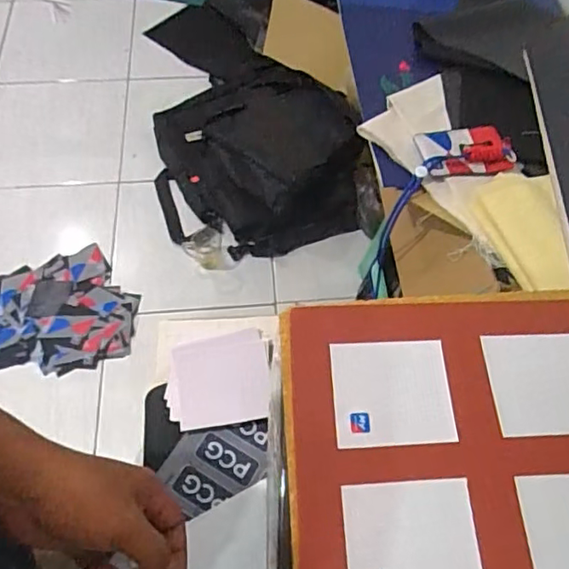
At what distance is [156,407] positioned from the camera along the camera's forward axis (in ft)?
2.03

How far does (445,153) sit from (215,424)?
0.44 meters

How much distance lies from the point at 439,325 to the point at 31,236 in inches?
50.73

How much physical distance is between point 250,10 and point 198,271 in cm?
85.6

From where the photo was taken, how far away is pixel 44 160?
181.8cm

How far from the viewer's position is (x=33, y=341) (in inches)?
50.98

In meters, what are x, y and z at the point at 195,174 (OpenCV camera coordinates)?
(-0.233, -0.290, 1.487)

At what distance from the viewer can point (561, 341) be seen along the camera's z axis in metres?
0.50

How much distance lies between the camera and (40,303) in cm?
134.2

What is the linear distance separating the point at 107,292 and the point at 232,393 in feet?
2.71

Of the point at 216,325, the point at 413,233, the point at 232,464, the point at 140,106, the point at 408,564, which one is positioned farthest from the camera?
the point at 140,106

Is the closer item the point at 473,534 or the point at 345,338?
the point at 473,534

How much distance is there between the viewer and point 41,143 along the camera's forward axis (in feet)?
5.84

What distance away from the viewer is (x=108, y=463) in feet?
1.27

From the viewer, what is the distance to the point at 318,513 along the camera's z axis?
0.44 meters

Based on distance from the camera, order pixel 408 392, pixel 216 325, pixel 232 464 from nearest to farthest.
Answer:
pixel 408 392 → pixel 232 464 → pixel 216 325

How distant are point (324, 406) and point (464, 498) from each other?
13.0cm

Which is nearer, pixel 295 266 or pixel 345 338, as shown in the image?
pixel 345 338

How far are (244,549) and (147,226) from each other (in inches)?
41.55

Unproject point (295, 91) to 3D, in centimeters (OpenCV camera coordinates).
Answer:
(3.2, -53.3, 154.3)

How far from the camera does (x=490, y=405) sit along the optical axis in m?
0.47

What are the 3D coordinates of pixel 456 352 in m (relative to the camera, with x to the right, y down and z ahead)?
(0.154, 0.060, 0.497)

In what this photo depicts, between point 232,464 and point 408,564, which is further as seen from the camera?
point 232,464
